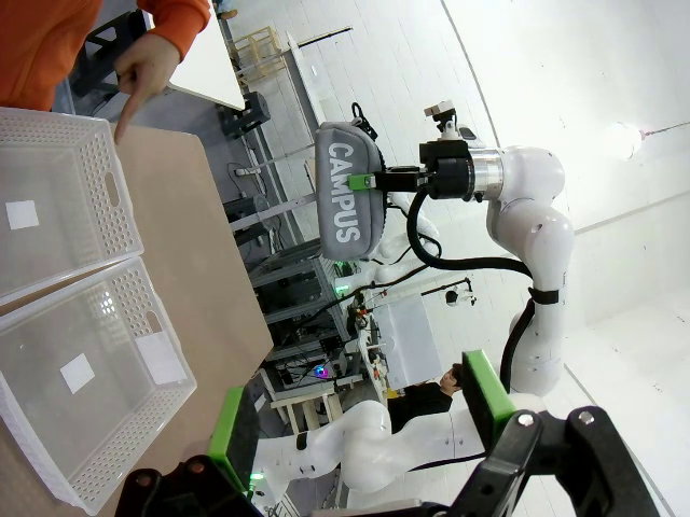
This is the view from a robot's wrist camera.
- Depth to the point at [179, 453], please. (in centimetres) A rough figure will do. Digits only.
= 54
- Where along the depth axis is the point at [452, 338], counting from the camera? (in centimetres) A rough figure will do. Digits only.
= 426
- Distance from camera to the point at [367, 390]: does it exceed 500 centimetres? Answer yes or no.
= no
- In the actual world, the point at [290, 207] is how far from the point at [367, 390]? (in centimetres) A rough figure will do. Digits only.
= 145
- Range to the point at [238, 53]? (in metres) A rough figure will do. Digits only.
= 3.88
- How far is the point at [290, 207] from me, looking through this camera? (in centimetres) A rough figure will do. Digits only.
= 247
